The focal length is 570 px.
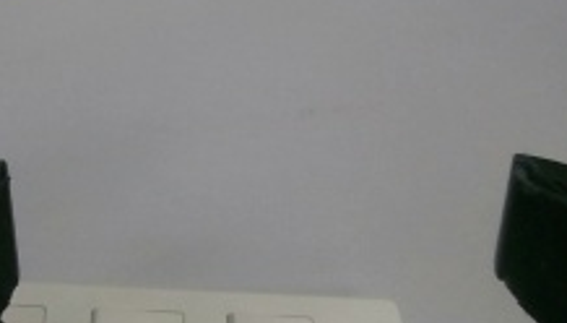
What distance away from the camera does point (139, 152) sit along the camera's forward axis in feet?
0.84

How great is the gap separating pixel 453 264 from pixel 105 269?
15.2 cm

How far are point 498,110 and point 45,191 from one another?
0.26 metres

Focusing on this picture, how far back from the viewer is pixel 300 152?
0.936ft

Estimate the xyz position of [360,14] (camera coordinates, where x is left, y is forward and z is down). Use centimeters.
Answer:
(-5.0, 39.0, -9.9)

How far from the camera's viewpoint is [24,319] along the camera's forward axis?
0.17 meters

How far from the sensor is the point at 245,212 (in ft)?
0.82

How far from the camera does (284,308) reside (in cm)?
19.7

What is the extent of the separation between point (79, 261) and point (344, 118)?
16.2cm

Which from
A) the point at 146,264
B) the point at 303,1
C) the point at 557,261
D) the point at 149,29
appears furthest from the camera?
the point at 303,1

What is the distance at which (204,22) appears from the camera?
13.35 inches

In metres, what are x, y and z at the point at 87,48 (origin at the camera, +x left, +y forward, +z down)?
(0.107, 0.295, -0.062)

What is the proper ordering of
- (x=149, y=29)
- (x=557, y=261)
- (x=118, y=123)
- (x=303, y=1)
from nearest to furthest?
(x=557, y=261) → (x=118, y=123) → (x=149, y=29) → (x=303, y=1)

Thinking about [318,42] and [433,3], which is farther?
[433,3]

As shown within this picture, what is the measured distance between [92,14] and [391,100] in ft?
0.59

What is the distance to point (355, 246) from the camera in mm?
256

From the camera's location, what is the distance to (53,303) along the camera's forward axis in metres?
0.17

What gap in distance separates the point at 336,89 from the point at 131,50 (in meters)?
0.12

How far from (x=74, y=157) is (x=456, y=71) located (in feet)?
0.80

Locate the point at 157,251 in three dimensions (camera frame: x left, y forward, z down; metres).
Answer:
(0.051, 0.225, 0.036)

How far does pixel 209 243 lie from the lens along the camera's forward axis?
234 millimetres

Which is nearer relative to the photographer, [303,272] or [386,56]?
[303,272]

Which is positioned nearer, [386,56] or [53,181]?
[53,181]
